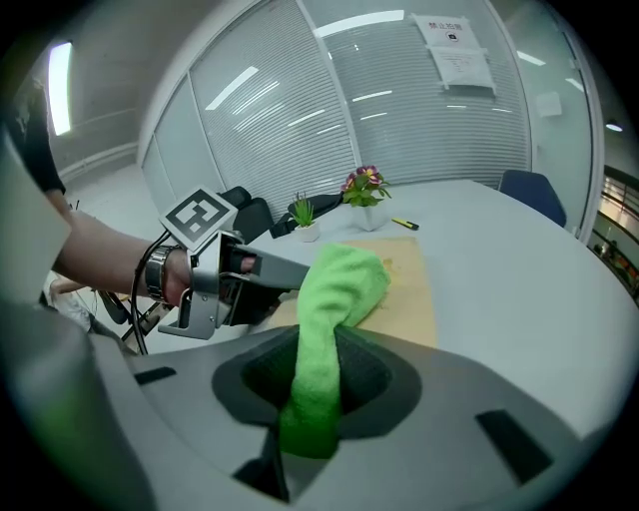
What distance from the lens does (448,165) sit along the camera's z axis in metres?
0.570

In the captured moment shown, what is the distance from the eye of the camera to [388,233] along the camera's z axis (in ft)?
1.068

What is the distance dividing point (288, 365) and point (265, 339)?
2.6cm

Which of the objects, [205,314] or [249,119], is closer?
[205,314]

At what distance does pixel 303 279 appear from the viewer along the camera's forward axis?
157mm

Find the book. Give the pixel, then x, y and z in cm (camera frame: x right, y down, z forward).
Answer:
[404,280], at (8.7, 2.8, 13.9)

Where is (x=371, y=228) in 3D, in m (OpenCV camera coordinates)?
(0.128, -0.060, 0.353)

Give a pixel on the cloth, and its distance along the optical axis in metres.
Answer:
(334, 300), 0.107 metres

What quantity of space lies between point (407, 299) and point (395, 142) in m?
0.846

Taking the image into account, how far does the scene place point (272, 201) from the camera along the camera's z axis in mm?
1044

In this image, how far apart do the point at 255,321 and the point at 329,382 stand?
0.149 metres

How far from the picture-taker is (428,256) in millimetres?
216

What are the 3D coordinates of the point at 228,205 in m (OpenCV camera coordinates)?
(-0.097, -0.051, 0.142)

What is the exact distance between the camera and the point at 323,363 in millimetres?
92

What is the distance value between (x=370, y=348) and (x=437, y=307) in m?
0.131

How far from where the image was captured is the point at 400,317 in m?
0.109

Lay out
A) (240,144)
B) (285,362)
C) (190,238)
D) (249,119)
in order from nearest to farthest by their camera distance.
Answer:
(285,362)
(190,238)
(249,119)
(240,144)

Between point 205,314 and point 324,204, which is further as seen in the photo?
point 324,204

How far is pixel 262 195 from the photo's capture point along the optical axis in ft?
3.434
